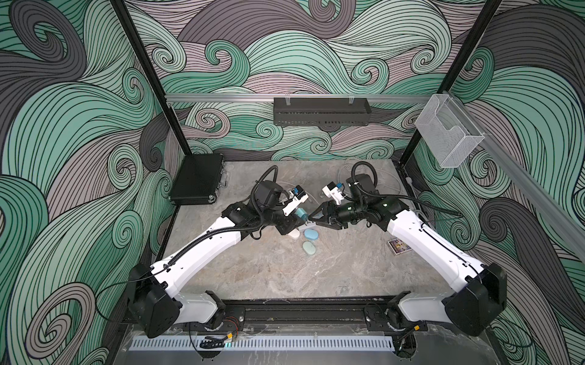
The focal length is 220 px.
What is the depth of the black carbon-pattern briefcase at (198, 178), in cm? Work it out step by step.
Real size ~ 22.7 cm
Opposite edges: (175, 178), (222, 178)
Size in pixels = 222 - 175 = 47 px
Distance from the camera = focal length * real size / size in pixels = 220 * 22.7 / 47 = 106.3 cm
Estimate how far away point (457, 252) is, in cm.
44.8
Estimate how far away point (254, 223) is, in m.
0.537
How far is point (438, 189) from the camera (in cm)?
99.6
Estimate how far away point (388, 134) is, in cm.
115.2
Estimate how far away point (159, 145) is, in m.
0.969
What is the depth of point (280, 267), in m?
0.868
